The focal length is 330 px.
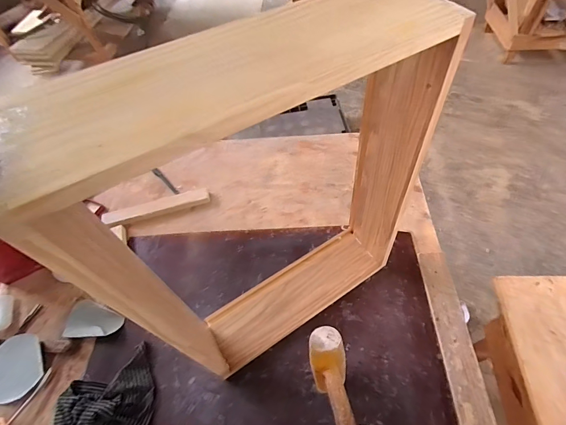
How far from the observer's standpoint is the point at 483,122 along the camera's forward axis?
176.9cm

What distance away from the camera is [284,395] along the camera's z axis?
0.617 meters

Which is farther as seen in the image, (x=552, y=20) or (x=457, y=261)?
(x=552, y=20)

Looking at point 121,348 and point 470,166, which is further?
point 470,166

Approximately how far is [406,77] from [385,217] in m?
0.277

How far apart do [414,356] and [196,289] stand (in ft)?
1.550

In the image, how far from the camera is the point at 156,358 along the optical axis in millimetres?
671

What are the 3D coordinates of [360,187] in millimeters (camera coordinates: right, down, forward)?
(152, -50, 621)

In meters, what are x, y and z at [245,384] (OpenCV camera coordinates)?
(-0.065, 0.319, 0.637)

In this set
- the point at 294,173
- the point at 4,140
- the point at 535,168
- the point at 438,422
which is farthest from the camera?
the point at 535,168

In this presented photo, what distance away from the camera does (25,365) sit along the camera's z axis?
0.688 metres

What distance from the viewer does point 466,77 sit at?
6.760 feet

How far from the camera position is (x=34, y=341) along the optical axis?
710 millimetres

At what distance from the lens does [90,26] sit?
91.01 inches

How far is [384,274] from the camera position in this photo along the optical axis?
719mm

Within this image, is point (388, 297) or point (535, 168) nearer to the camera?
point (388, 297)

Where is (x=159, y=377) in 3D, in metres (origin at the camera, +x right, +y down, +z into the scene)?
(-0.224, 0.305, 0.655)

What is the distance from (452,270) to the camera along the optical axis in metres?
1.423

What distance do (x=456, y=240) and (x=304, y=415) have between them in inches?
49.69

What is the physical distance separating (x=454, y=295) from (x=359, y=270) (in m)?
0.203

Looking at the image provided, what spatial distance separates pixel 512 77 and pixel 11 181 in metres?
2.740

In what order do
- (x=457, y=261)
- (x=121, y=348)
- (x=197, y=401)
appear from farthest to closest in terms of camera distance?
(x=457, y=261) > (x=121, y=348) > (x=197, y=401)

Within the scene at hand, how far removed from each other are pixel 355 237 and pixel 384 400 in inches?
12.93
